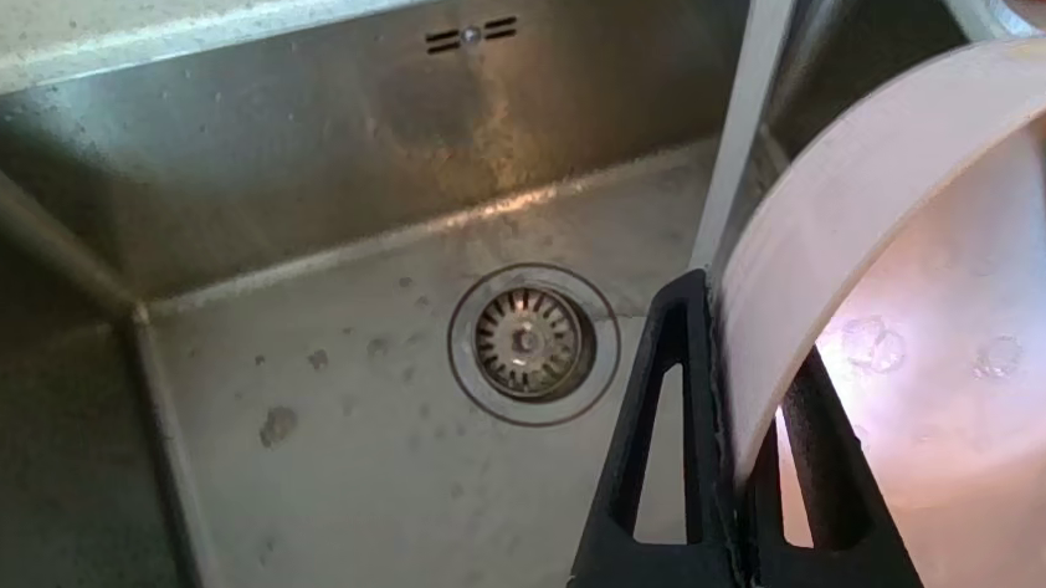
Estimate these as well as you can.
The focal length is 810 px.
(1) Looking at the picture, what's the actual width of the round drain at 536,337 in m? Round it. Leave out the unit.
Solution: 0.12
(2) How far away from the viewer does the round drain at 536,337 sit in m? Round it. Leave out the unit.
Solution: 0.57
